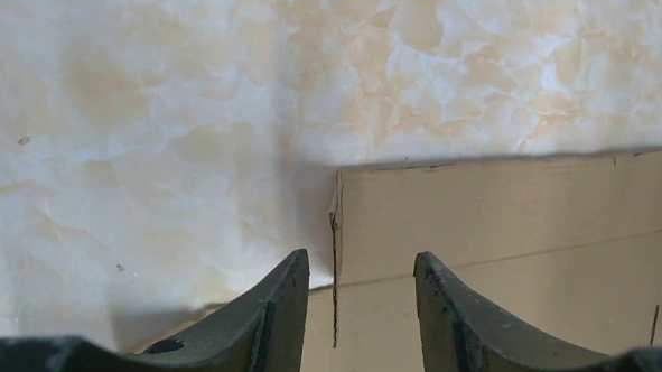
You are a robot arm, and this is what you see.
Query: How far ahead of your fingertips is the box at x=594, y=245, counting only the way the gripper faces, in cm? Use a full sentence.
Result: The remaining forward travel before the fingers are even with the box at x=594, y=245 is 9 centimetres.
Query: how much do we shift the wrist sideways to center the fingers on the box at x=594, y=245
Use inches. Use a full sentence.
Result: The horizontal offset in the image from the tool tip to the box at x=594, y=245 is 6 inches right.
